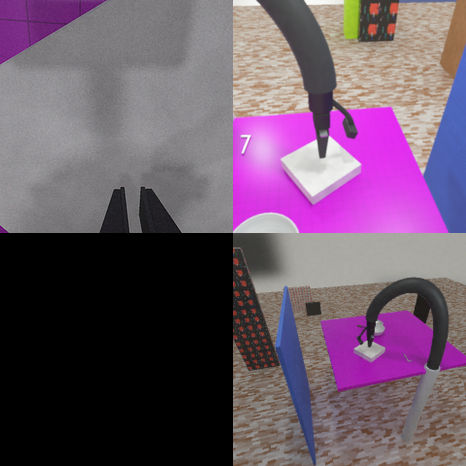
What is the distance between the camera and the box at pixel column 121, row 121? It's 9.2 centimetres away.
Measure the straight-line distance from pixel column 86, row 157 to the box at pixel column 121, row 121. Close to 2.5 centimetres.
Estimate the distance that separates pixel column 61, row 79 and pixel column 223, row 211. Roughly 11.9 centimetres in a straight line.
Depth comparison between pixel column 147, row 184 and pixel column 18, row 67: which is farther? Pixel column 147, row 184 is further.
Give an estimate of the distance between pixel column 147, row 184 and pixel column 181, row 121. Just about 3.9 centimetres.
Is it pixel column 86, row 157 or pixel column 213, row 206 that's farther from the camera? Pixel column 213, row 206 is the farther one.
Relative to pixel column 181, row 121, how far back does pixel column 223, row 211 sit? Something like 2.9 centimetres.
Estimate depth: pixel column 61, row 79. Somewhere near 8.1 centimetres.
